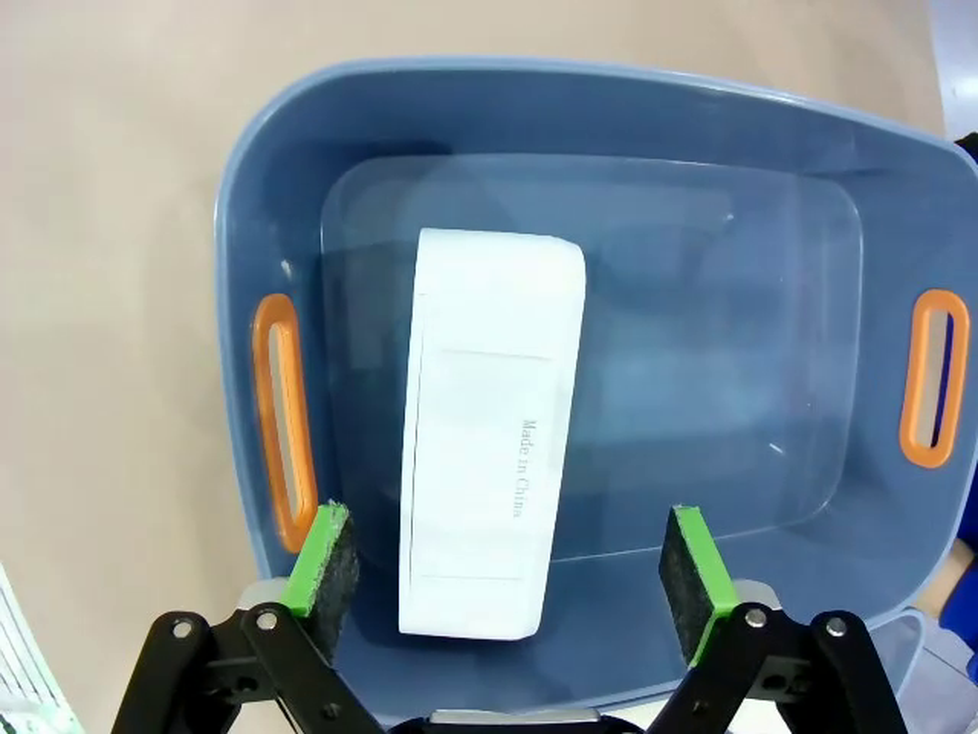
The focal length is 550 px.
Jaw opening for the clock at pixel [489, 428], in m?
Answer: Approximately 0.047 meters.
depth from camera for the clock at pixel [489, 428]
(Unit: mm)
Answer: The depth is 154 millimeters.
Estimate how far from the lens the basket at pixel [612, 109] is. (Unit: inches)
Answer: I'd say 6.1 inches.
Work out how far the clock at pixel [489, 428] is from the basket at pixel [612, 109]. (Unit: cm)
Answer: 10.4 centimeters
